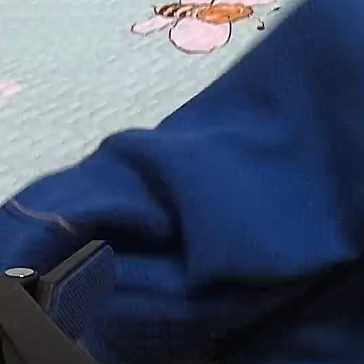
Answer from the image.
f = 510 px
Question: The point at 104,85 is how far from the camera, in cm? Leave out the unit.
Answer: 42.9

Question: In this image, which is closer: the point at 75,107 or the point at 222,20?
Answer: point at 75,107

Question: Is the point at 193,80 in front of the point at 17,304, as seen from the camera?
Answer: nope

